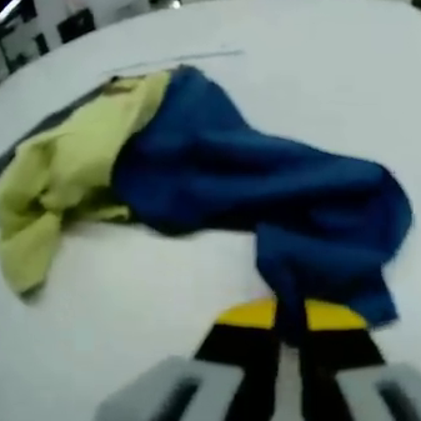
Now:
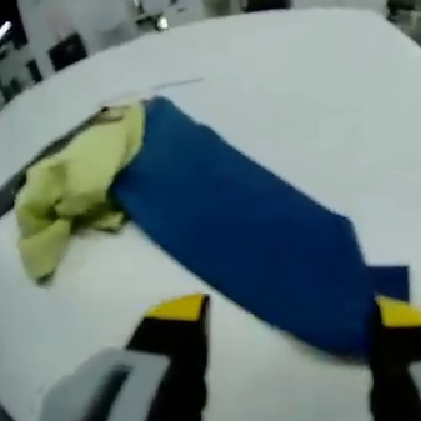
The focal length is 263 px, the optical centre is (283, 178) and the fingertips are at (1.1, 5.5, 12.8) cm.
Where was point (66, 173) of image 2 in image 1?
[55, 155]
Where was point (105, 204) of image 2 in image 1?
[107, 190]
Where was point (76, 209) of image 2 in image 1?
[68, 199]
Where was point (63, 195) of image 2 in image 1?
[50, 183]
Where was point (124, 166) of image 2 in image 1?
[131, 144]
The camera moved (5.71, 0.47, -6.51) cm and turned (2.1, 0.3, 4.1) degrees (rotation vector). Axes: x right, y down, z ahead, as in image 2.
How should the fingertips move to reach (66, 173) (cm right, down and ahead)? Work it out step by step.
Match in image 1: (55, 155)
Lens distortion: too large to triangulate
Estimated depth: about 20.7 cm
Right of the camera: about -22.9 cm
Down from the camera: about -0.6 cm
Offset = (right, down, depth) - fingertips = (-22.9, -0.6, 20.7) - (1.1, 5.5, 12.8) = (-24.0, -6.1, 7.9) cm
Would the fingertips close on that exact spot? no
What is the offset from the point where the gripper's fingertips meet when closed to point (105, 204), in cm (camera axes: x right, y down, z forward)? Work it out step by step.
Match in image 1: (107, 190)
Lens distortion: too large to triangulate
Estimated depth: about 22.3 cm
Right of the camera: about -18.2 cm
Down from the camera: about 2.6 cm
Offset = (right, down, depth) - fingertips = (-18.2, 2.6, 22.3) - (1.1, 5.5, 12.8) = (-19.3, -2.9, 9.5) cm
Would the fingertips close on that exact spot? no
